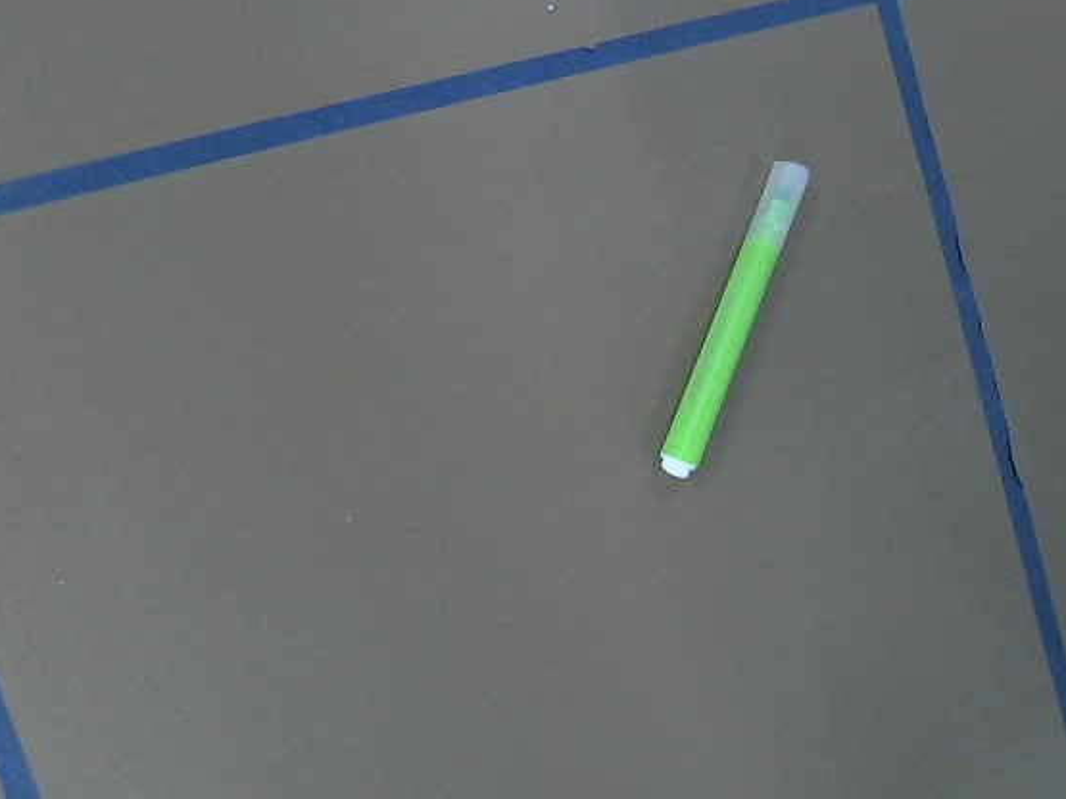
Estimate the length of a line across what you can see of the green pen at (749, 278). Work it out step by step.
Physical span: about 13.4 cm
Opposite edges: (673, 476), (793, 164)
Span in the image = sqrt((793 - 673)^2 + (476 - 164)^2) = 334 px
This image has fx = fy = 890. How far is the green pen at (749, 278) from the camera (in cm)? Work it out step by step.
Distance from the camera = focal length * physical span / span in the image = 890 * 13.4 / 334 = 35.7 cm
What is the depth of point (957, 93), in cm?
39.0
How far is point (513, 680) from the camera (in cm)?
34.5
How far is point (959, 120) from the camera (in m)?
0.391
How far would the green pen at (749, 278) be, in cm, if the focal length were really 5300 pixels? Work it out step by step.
Distance from the camera = focal length * physical span / span in the image = 5300 * 13.4 / 334 = 212.6 cm
